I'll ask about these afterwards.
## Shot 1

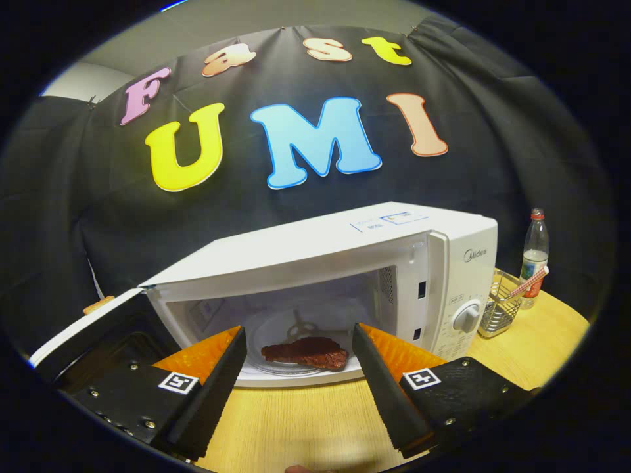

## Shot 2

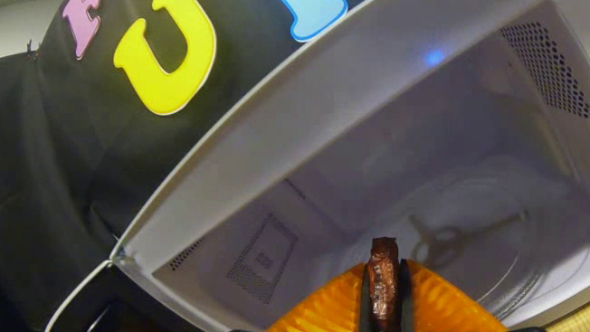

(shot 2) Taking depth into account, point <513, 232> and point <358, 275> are 14.9cm apart.
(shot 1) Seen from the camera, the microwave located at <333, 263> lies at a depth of 16.5cm.
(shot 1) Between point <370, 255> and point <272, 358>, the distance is 23.2cm.
